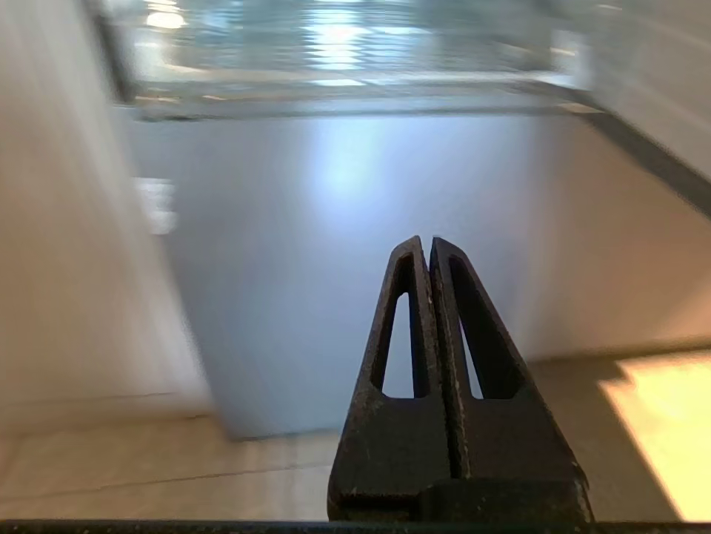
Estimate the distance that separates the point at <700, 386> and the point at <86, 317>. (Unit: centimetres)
around 142.9 centimetres
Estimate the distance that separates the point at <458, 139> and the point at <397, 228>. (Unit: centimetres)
around 16.9 centimetres
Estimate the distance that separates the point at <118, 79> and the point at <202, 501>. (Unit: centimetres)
around 81.0 centimetres
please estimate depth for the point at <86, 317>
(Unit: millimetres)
around 938 millimetres
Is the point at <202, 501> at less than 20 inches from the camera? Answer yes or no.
no
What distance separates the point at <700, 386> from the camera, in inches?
around 46.8 inches
